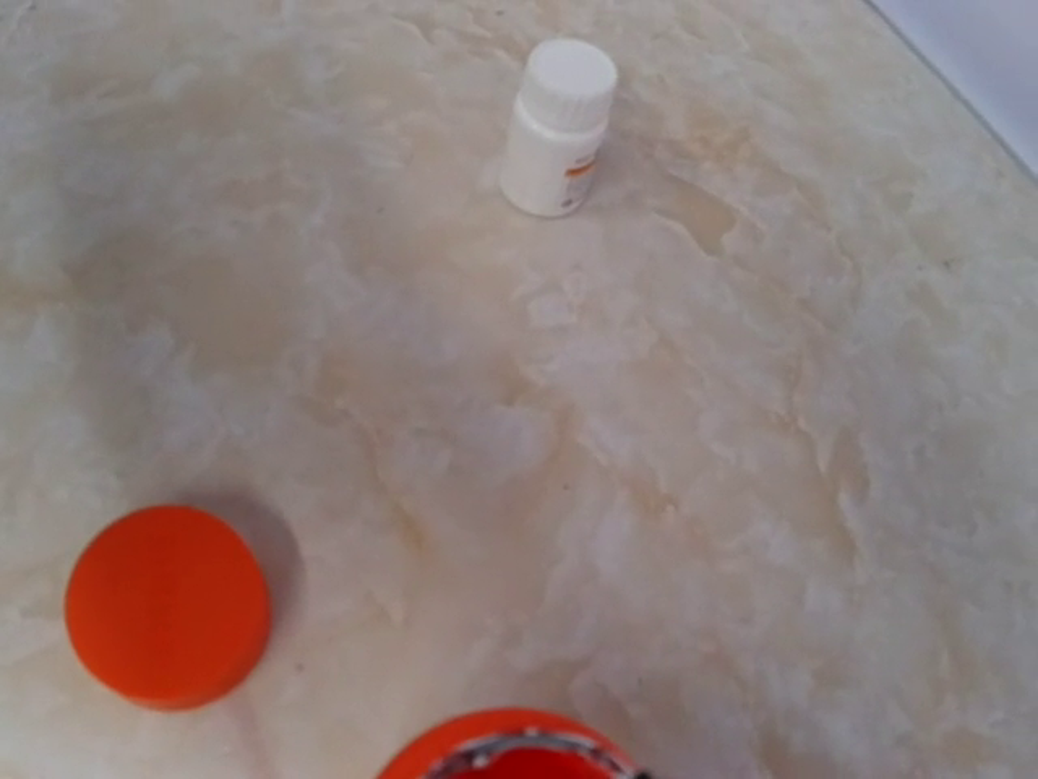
### Is the small white bottle located at <560, 117> more than 0.075 m in width?
a. No
b. Yes
a

### Horizontally in the photo, is the path from the small white bottle located at <560, 117> to the cap located at <167, 599> to the right or to the left?
a. right
b. left
b

### The cap located at <167, 599> doesn't move. Which direction in the frame, up or down, does the small white bottle located at <560, 117> have to travel to reach it?
a. down
b. up
a

